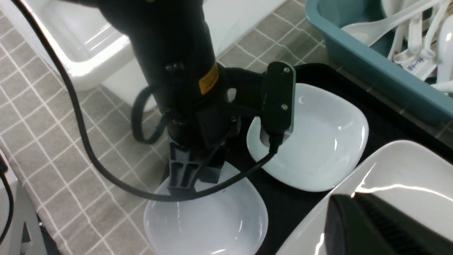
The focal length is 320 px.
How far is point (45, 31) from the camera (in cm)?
34.6
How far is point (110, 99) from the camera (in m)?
0.471
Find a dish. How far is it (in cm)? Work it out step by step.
Location: (315, 160)
Opposite edges: (300, 189), (338, 96)
Apparent size = √((338 - 300)² + (189 - 96)²) = 100 px
Physical size ≈ 12.0 cm
Distance from the camera = focal length × physical size / apparent size = 320 × 12.0 / 100 = 38.4 cm
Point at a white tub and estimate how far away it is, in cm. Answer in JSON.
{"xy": [92, 47], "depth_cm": 51.7}
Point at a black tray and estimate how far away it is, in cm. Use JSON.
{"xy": [290, 203], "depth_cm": 36.7}
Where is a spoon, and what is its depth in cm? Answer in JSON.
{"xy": [367, 31], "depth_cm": 42.5}
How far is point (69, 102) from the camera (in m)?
0.481
